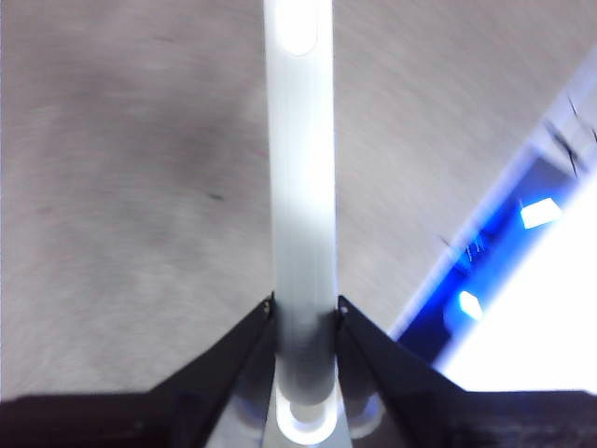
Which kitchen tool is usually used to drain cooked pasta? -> A colander
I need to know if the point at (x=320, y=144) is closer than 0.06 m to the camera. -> no
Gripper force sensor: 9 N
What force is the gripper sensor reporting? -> The gripper force sensor reports 9 N.
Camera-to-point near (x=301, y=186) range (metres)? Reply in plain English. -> Maybe 0.109 m.
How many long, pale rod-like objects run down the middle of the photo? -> There is one long, pale rod-like object.
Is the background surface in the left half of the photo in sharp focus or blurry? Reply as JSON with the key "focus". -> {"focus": "blurry"}
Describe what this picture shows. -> A long, pale rod-like object runs down the middle of a blurry view of a grey-brown surface, with dark gripper parts at the bottom and a bright white and blue area on the right.
